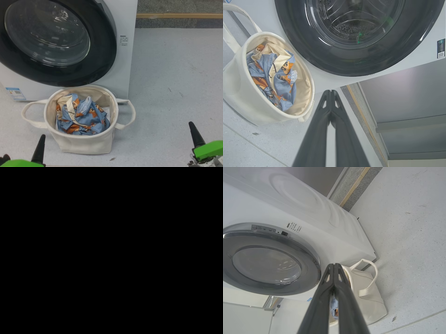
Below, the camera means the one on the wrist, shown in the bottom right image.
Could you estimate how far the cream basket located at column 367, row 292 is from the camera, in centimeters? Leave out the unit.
38.9
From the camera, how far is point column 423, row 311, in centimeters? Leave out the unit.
36.9
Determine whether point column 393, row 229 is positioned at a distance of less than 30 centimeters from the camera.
no
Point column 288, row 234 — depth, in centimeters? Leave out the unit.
43.4
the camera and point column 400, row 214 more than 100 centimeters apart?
no
